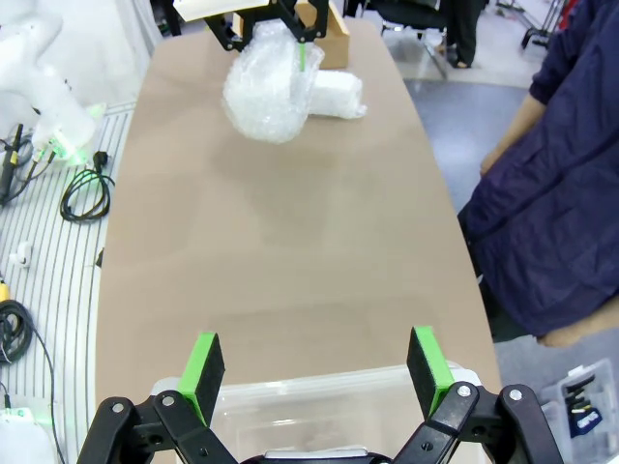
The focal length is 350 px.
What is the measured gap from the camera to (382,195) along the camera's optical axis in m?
0.57

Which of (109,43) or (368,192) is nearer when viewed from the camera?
(368,192)

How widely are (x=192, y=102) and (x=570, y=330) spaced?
908mm

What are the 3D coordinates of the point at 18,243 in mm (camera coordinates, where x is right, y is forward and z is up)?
(-747, 683, -10)

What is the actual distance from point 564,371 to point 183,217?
1712mm

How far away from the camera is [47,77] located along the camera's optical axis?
60.2 cm

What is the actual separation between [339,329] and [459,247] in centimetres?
23.4

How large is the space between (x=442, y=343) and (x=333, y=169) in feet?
1.10

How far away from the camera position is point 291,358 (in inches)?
17.98

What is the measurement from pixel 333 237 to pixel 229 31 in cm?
32.9

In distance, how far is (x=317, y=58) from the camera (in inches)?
14.89

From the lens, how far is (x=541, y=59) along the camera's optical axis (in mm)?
2417

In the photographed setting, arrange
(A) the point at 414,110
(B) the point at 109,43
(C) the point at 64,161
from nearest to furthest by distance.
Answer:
(A) the point at 414,110 < (C) the point at 64,161 < (B) the point at 109,43

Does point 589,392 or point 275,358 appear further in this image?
point 589,392

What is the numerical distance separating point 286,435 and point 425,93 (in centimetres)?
212.6

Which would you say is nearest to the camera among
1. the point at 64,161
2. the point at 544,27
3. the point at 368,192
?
the point at 368,192

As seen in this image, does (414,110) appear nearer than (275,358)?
No

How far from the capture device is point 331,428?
418 millimetres

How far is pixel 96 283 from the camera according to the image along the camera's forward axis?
0.64m

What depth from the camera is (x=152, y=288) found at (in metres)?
0.50

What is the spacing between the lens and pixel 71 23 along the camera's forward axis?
4.047ft

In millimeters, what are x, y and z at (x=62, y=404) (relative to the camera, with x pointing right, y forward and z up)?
(-493, 521, -329)

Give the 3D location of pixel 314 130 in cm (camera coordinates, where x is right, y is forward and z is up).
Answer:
(0.8, 64.2, 20.5)
